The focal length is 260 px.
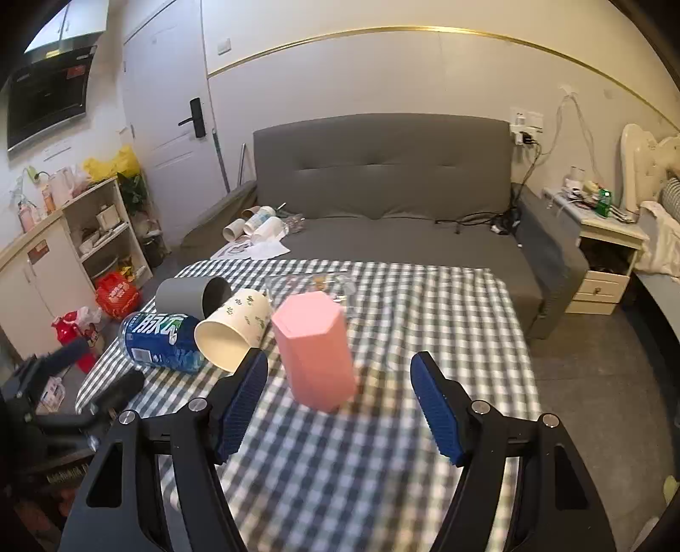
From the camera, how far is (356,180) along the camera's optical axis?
1047 mm

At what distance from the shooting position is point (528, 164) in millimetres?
861

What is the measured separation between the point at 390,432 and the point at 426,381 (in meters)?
0.145

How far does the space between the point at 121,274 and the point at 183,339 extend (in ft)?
5.200

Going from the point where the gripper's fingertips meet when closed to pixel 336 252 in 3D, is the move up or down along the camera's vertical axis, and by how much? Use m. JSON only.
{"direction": "up", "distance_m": 0.146}

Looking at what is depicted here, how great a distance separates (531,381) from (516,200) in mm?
945

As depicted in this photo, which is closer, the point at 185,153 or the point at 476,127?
the point at 476,127

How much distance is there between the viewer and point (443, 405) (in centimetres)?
6.9

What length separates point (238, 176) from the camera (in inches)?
52.20

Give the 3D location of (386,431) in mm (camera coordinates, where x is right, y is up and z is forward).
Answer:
(40, -125, 198)

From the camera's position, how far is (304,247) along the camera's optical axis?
3.063ft

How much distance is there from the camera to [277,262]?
449 mm

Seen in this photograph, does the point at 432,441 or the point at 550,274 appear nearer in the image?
the point at 432,441

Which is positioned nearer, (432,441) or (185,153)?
(432,441)

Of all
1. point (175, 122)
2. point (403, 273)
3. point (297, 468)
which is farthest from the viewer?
point (175, 122)

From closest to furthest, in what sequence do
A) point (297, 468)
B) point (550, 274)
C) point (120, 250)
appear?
1. point (297, 468)
2. point (550, 274)
3. point (120, 250)

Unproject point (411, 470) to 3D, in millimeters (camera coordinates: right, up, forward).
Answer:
(57, -146, 163)

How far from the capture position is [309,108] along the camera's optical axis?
1.020m

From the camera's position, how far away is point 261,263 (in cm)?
45.4

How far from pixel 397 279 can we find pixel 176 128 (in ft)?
5.678

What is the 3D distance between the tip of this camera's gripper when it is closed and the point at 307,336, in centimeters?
5.1

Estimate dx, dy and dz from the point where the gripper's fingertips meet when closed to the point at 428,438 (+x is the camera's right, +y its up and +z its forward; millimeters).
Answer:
(73, -91, 53)

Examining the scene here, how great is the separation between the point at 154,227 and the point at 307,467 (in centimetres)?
229.6

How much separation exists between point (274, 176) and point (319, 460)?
47.73 inches

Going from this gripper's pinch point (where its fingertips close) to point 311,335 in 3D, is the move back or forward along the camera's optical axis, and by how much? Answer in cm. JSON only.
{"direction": "forward", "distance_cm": 4.6}

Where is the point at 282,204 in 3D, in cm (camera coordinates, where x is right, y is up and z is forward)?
(-27.2, 38.7, 118.5)

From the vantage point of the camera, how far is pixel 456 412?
2.50 inches
